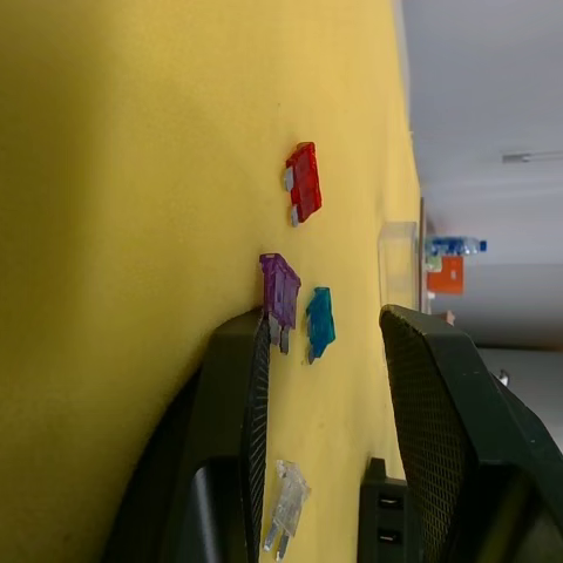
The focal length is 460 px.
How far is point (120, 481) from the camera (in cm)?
6.3
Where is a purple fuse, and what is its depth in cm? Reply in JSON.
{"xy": [279, 291], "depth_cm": 10.5}
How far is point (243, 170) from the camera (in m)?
0.10
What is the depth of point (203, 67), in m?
0.08
